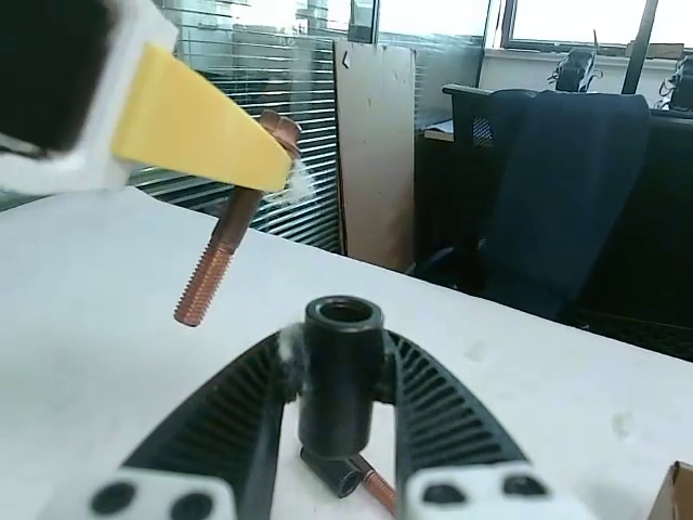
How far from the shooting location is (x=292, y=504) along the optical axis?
0.839 ft

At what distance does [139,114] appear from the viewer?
9.3 centimetres

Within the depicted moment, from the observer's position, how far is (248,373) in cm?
10.7

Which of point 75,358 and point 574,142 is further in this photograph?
point 574,142

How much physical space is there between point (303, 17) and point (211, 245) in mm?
1132

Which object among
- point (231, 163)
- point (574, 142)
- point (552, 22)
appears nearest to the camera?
point (231, 163)

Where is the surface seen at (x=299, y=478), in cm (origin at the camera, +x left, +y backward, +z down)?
(3.2, -27.1, 12.1)

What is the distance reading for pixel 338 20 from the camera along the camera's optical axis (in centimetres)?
123.7

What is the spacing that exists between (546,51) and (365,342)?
233.0cm

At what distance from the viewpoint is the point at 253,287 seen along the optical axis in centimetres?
47.1

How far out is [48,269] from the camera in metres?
0.470

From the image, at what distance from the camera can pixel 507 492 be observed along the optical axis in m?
0.075

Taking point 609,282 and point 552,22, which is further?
point 552,22

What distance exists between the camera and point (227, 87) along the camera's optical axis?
3.292ft

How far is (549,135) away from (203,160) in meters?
0.449

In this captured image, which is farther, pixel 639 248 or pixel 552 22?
pixel 552 22

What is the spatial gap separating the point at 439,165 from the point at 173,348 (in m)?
1.584

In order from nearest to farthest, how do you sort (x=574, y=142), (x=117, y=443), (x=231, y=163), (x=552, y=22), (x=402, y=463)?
(x=402, y=463), (x=231, y=163), (x=117, y=443), (x=574, y=142), (x=552, y=22)

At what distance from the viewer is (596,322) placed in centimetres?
64.2

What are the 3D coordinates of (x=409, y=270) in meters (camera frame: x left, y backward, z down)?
(-0.193, -1.765, 0.037)

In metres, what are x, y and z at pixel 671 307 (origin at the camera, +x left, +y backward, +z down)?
(-0.388, -0.603, 0.058)

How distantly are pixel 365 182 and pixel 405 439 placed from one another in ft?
4.212

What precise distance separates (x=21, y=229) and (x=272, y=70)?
0.691 meters
